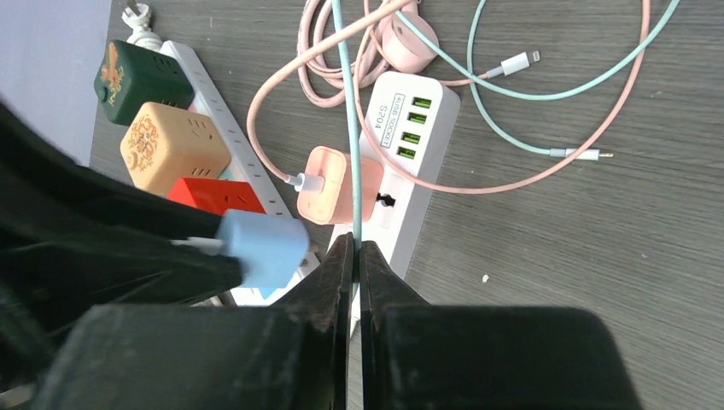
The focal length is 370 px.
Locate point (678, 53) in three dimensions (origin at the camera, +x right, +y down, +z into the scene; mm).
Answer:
(154, -75, 179)

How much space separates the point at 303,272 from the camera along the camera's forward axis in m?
0.278

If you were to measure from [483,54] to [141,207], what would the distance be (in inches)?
8.37

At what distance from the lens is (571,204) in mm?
204

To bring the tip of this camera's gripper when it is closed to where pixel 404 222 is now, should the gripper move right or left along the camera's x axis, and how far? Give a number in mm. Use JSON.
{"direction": "right", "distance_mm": 28}

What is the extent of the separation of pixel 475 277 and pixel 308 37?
231 millimetres

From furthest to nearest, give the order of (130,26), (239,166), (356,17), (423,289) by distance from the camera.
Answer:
(130,26) > (239,166) > (356,17) > (423,289)

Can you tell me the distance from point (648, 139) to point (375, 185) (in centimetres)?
14.6

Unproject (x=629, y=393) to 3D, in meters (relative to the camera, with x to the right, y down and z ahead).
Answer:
(0.022, 0.015, 0.030)

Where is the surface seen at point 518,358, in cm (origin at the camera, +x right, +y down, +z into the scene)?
(1.3, 1.3, 3.1)

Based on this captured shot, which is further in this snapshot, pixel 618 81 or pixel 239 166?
pixel 239 166

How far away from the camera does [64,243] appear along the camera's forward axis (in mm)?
129

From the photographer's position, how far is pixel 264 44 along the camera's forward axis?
1.114 ft

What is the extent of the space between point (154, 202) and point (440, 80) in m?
0.180

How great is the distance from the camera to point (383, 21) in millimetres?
239

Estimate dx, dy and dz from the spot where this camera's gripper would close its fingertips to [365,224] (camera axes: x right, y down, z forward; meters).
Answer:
(0.004, -0.005, 0.092)

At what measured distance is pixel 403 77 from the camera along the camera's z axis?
0.227m

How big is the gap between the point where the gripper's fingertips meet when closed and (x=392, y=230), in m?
0.084

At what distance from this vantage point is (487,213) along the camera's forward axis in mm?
229

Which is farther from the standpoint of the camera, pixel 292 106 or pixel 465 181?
pixel 292 106

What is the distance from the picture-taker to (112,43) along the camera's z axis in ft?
1.028

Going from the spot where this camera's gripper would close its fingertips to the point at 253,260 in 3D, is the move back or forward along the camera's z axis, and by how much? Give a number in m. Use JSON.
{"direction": "forward", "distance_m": 0.046}

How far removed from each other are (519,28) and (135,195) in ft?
0.756

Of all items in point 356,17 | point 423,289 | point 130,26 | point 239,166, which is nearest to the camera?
point 423,289

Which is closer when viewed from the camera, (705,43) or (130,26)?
(705,43)

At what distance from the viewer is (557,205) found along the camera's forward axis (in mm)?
208
